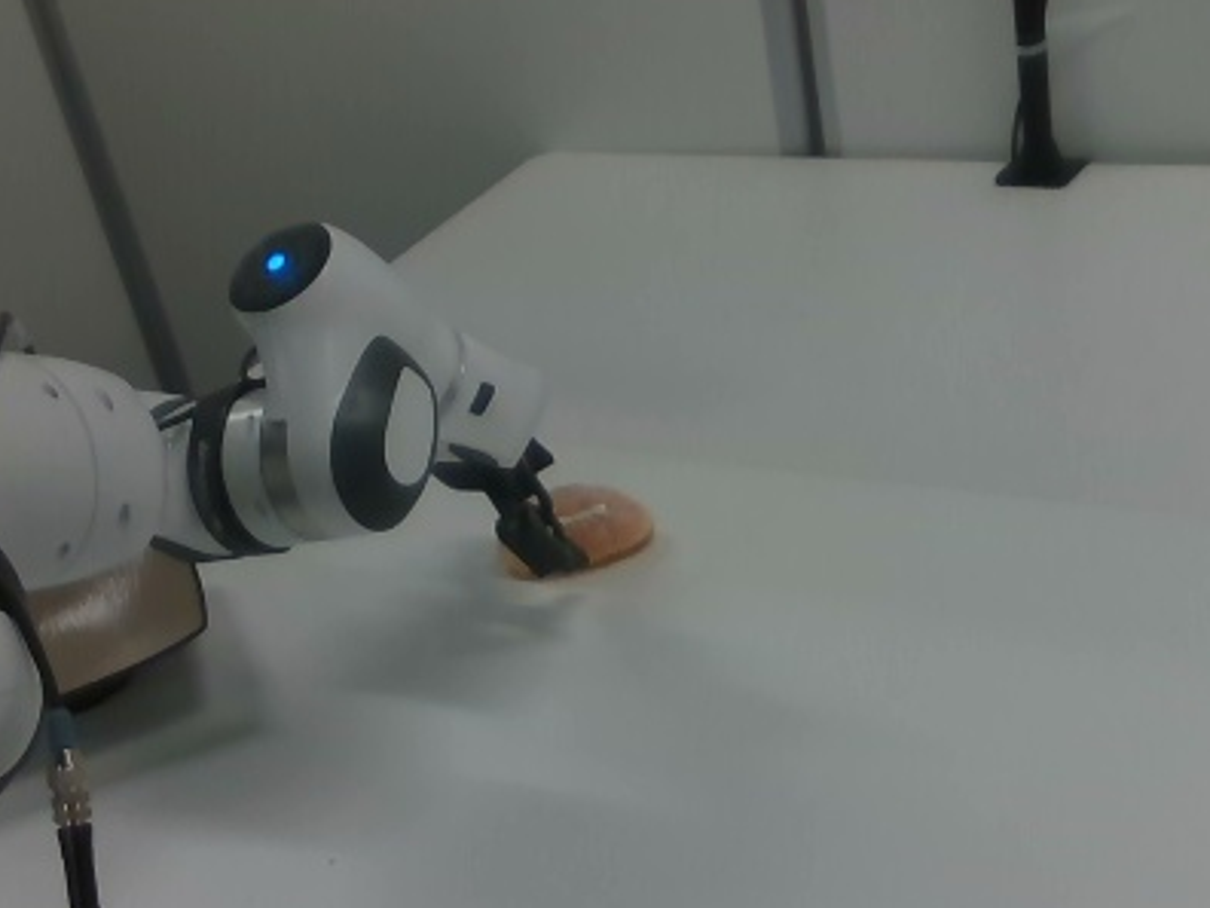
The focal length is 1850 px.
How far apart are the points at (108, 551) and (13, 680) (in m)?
0.152
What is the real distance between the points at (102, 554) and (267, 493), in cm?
20.9
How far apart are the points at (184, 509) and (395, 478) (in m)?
0.128
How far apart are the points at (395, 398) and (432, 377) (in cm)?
7.9
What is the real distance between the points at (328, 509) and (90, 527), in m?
0.223
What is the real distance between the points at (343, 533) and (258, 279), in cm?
15.3
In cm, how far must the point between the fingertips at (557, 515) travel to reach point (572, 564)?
5.8
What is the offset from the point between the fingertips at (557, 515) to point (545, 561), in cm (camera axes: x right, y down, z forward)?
-0.4, 3.3, -8.1
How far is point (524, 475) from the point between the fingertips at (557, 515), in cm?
9.0
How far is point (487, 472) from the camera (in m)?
1.220
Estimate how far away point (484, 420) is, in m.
1.146
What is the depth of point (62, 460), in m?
0.818
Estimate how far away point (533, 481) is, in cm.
126.3
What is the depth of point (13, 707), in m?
0.712
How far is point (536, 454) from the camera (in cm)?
135.4
